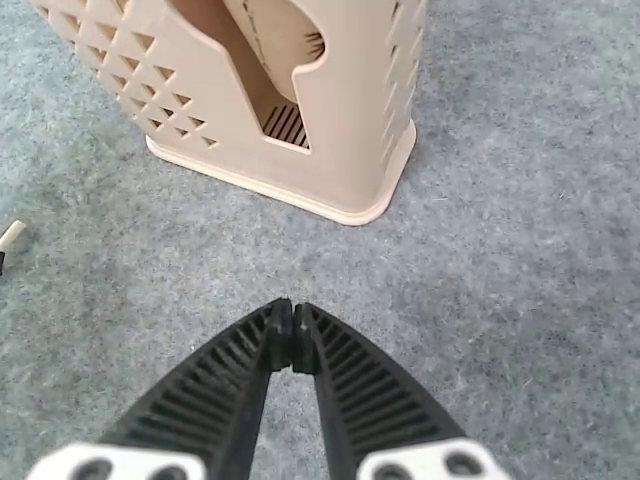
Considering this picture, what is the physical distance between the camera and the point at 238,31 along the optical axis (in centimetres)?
14.8

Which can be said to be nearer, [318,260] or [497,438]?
[497,438]

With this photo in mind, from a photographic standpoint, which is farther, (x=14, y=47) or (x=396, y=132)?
(x=14, y=47)

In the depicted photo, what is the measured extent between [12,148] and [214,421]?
262 mm

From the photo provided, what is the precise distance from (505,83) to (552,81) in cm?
2.5

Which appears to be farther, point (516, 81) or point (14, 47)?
point (14, 47)

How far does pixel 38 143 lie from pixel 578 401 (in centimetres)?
31.1

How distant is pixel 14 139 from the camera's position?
0.882 feet

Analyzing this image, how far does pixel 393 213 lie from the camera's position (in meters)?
0.225

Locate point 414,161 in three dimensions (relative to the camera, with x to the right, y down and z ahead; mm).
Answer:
(44, -41, 235)

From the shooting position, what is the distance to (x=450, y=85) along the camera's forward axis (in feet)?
0.823

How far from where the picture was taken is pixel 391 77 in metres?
0.149

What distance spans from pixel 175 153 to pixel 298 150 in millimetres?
96

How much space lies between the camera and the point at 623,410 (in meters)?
0.183

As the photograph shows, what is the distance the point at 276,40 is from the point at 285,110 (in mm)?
43

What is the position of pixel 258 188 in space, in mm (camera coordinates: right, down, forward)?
(-37, -27, 232)

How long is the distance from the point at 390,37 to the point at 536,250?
129mm

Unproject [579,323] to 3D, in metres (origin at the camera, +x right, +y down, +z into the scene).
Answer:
(0.108, 0.036, 0.197)

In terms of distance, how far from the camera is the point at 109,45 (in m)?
0.165

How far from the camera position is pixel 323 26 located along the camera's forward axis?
0.114 metres

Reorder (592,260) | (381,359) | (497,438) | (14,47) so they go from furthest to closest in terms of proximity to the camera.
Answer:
(14,47) → (592,260) → (497,438) → (381,359)

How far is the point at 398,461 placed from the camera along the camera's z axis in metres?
0.072

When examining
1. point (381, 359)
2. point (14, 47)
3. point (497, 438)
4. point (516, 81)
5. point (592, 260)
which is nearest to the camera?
point (381, 359)
